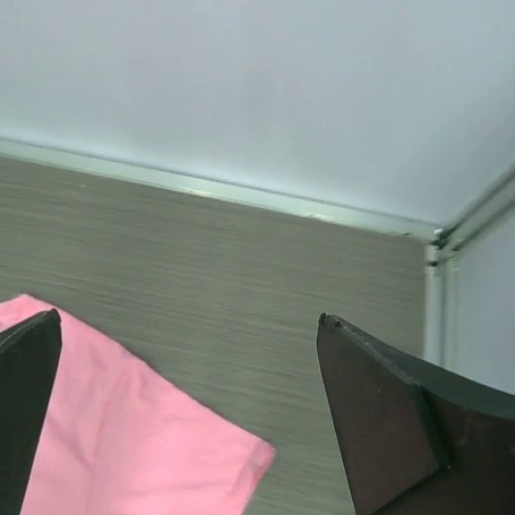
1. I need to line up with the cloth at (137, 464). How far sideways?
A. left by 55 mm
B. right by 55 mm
A.
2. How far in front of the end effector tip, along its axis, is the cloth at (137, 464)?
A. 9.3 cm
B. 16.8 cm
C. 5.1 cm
C.
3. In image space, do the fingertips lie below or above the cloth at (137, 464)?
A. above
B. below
A.
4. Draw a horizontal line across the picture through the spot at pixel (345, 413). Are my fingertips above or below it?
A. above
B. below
A.
